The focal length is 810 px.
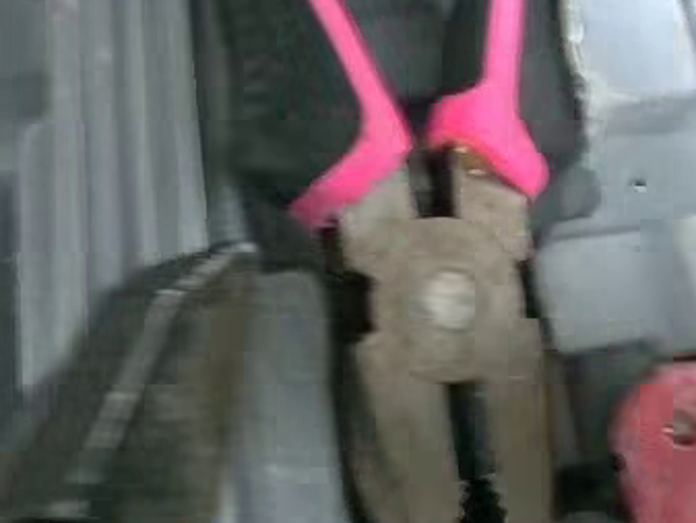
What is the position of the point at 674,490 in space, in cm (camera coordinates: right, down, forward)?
(4.2, 2.9, 10.3)

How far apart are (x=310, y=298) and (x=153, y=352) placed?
4.2cm

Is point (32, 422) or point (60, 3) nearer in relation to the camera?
point (32, 422)

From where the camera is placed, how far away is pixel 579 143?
0.11 m

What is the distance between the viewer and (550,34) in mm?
113

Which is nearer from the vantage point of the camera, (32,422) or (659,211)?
(32,422)

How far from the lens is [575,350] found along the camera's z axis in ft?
0.37

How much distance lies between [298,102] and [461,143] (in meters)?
0.02

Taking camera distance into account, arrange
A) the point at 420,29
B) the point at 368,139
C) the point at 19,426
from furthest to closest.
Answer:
the point at 420,29, the point at 368,139, the point at 19,426

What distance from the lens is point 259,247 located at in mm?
113

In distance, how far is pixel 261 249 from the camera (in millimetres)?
113

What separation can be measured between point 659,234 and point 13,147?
0.320 feet

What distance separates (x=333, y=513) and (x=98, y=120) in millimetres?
64

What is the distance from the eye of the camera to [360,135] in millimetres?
103

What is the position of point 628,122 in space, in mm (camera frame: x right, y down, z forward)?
(42, -21, 119)

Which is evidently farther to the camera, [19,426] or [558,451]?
[558,451]

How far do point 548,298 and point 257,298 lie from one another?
0.04m

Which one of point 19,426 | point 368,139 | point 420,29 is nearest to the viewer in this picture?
point 19,426

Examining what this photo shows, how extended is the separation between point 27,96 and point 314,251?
54 millimetres

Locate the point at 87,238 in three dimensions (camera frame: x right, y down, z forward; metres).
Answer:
(-0.037, -0.003, 0.117)

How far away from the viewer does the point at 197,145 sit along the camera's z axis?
0.12 metres

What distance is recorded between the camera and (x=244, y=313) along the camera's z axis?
0.357 ft

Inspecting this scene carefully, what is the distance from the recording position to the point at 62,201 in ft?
0.39
